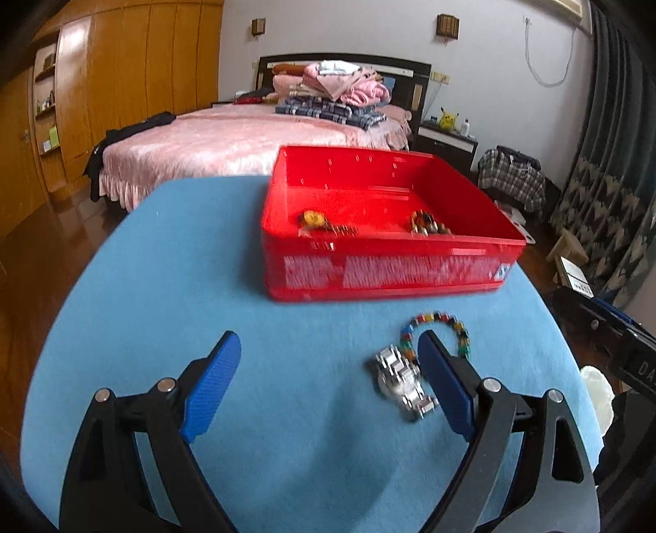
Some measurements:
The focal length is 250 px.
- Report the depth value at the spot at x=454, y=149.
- Roughly 159.3 cm from the viewpoint.
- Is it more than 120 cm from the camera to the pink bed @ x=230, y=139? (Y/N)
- N.
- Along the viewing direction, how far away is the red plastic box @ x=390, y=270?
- Roughly 18.8 cm.
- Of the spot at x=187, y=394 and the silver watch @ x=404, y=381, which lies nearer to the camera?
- I'd say the spot at x=187, y=394.
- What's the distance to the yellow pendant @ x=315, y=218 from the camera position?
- I'd say 28.0 cm.
